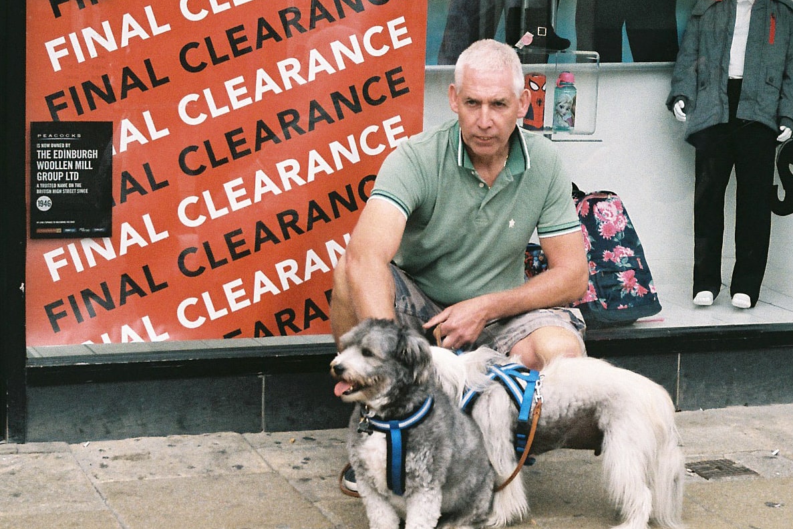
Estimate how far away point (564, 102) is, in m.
5.871
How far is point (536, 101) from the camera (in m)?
5.805
